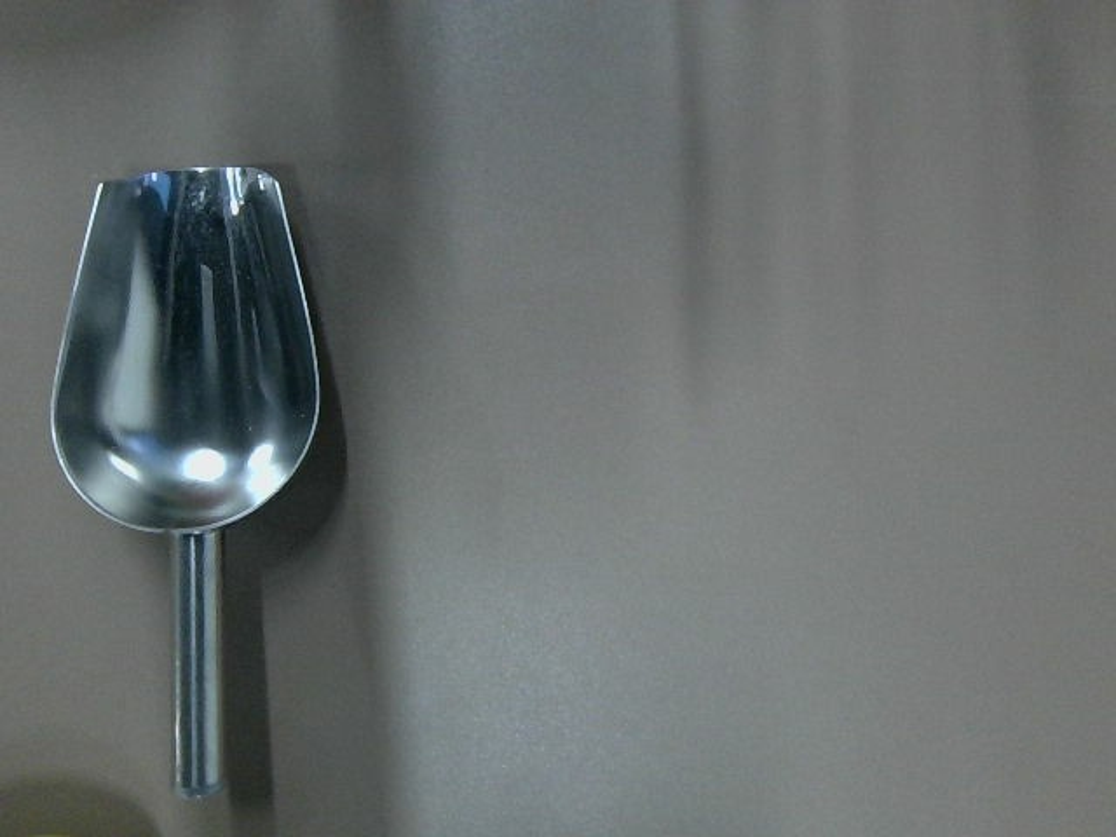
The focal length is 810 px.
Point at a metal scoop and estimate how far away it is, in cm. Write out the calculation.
Pixel: (183, 410)
Opposite edges: (185, 170), (185, 796)
Apparent size = 796 - 170 = 626 px
Actual size ~ 22.7 cm
Distance from the camera = focal length * actual size / apparent size = 810 * 22.7 / 626 = 29.4 cm
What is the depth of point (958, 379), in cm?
34.2
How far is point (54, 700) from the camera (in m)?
0.328
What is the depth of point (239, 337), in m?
0.305
